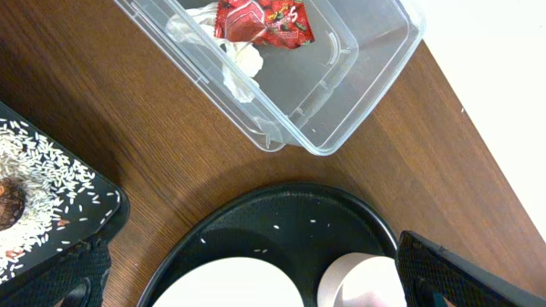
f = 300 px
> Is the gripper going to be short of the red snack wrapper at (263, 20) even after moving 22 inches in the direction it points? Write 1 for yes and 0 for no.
0
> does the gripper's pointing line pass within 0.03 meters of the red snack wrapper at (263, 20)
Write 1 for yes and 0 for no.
0
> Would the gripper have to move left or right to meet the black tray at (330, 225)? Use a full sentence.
With the gripper as reference, the black tray at (330, 225) sits to the right.
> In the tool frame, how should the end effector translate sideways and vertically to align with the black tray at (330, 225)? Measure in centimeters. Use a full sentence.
It's 9.4 centimeters right and 18.4 centimeters down in the gripper's frame.
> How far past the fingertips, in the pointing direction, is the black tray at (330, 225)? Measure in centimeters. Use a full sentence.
Along the gripper's pointing direction, the black tray at (330, 225) lies ahead of the fingertips by 21.9 centimeters.
